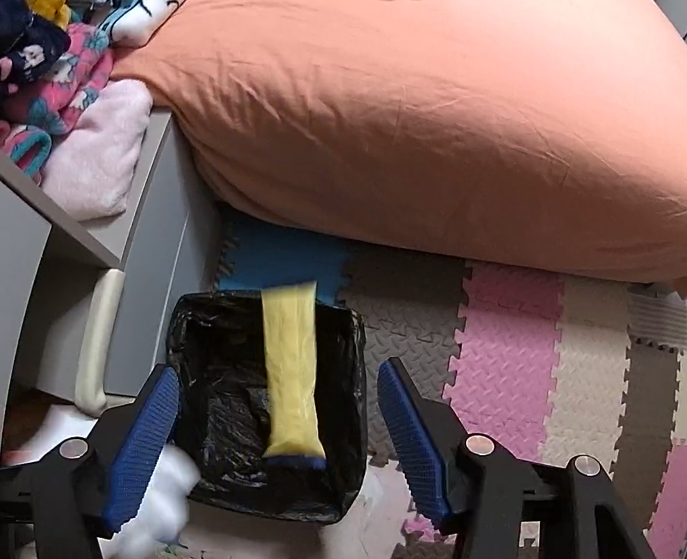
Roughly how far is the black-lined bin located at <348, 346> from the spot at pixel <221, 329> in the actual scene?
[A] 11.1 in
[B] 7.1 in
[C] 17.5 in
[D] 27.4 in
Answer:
A
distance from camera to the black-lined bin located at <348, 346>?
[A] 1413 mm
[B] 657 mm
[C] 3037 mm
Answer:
B
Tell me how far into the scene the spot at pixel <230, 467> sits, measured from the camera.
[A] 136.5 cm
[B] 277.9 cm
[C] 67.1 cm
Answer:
C
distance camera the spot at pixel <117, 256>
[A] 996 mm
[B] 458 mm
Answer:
B
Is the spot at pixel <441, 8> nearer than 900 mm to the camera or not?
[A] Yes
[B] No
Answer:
A
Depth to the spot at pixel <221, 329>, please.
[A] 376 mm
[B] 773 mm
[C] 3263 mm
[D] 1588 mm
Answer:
B
